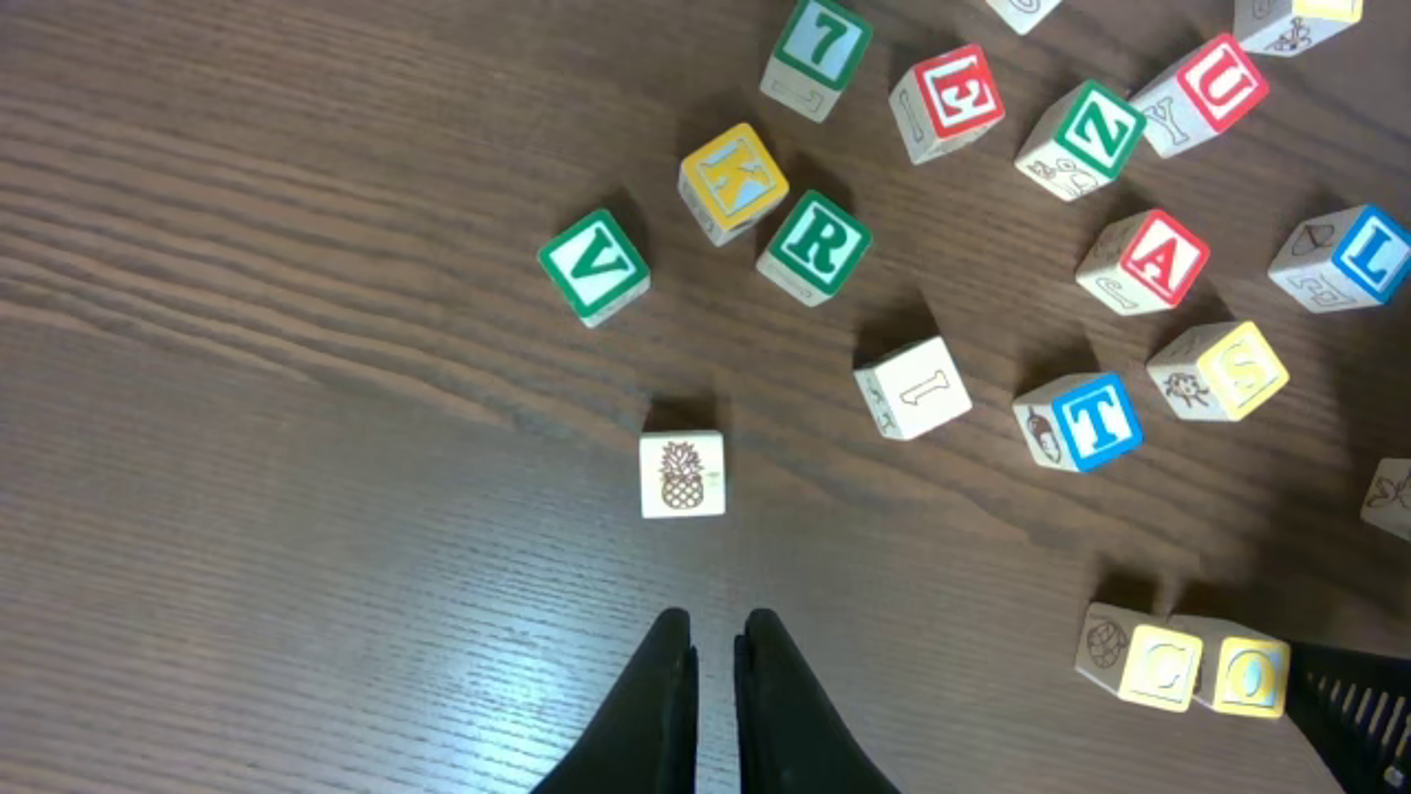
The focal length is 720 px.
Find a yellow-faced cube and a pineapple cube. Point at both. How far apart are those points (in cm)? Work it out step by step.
Yellow-faced cube: at (733, 184), depth: about 26.0 cm
Pineapple cube: at (684, 455), depth: about 25.9 cm
Offset in the image plane: about 10.0 cm
Depth offset = 26.0 - 25.9 = 0.1 cm
Straight-line distance = sqrt(offset in the image plane^2 + depth offset^2) = sqrt(10.0^2 + 0.1^2) = 10.0 cm
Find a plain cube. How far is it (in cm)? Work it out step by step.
Pixel: (913, 389)
Edge pixels: (897, 354), (931, 428)
Span in pixels = sqrt((931 - 897)^2 + (428 - 354)^2) = 81 px
Actual span: about 3.0 cm
Depth = focal length * actual span / span in pixels = 720 * 3.0 / 81 = 26.7 cm
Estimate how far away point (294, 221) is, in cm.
27.6
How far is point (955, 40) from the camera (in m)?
0.300
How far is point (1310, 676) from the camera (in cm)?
27.6
